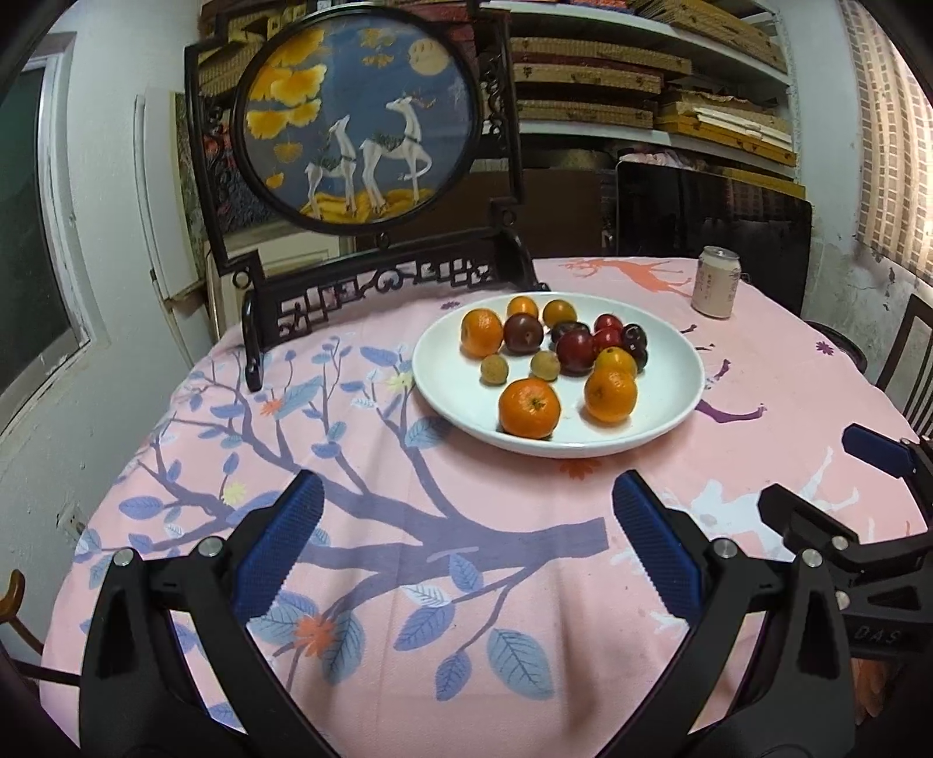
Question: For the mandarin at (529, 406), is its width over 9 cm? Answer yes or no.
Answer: no

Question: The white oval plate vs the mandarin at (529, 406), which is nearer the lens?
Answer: the mandarin

